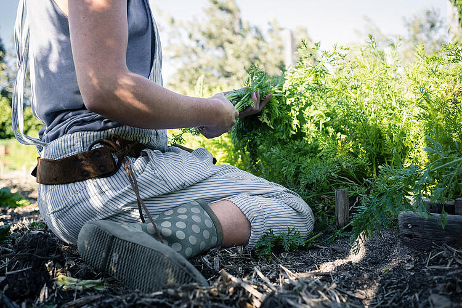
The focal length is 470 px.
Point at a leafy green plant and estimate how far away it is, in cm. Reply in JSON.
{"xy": [282, 241], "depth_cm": 108.8}
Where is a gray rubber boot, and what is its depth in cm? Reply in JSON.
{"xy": [134, 257], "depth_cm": 79.6}
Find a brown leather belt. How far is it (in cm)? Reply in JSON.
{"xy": [97, 167], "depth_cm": 98.6}
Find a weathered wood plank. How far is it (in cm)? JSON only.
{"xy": [342, 207], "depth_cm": 120.3}
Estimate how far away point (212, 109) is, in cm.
102.2
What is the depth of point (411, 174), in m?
0.915
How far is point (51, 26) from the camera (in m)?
0.983
